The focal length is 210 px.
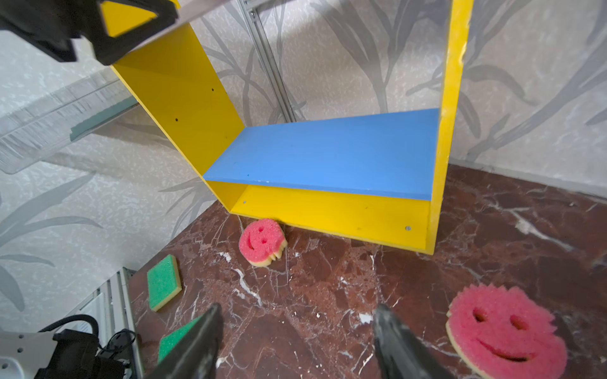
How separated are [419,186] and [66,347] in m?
0.57

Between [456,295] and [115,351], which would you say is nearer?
[456,295]

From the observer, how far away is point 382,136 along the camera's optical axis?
389 millimetres

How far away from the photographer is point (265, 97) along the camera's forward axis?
77.9 cm

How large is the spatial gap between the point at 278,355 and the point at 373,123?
42.7cm

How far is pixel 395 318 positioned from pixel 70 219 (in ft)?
2.48

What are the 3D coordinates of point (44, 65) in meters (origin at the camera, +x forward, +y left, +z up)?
(0.436, 0.513, 0.241)

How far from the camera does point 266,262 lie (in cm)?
46.2

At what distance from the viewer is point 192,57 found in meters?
0.49

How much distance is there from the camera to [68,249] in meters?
0.55

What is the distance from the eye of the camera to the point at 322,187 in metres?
0.36

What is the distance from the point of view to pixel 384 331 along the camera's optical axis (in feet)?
0.26

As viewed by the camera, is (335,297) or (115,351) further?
(115,351)

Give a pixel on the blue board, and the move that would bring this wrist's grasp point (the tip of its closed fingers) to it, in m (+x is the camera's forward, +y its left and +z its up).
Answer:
(328,157), offset (0.312, -0.063, 0.110)

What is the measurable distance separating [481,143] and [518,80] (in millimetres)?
124

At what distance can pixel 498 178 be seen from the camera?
0.41m

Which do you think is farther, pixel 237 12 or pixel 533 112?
pixel 237 12

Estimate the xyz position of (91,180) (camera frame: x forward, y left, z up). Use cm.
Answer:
(54.0, 51.7, 2.5)
